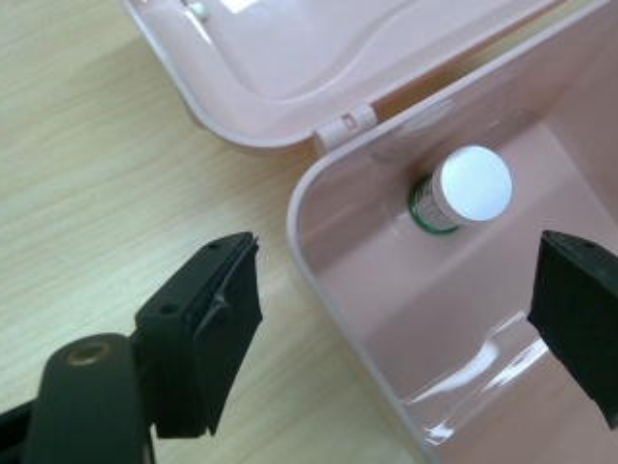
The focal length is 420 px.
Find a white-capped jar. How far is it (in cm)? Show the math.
Location: (458, 198)
Opposite edges: (438, 167), (483, 219)
Size in the image = √((483 − 438)² + (219 − 167)²) = 69 px
Physical size ≈ 3.5 cm
Distance from the camera = focal length × physical size / size in the image = 420 × 3.5 / 69 = 21.3 cm
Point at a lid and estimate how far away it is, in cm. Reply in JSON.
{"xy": [279, 64], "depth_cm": 16.7}
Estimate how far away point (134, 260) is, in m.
0.232
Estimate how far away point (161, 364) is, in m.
0.068
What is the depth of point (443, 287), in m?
0.259
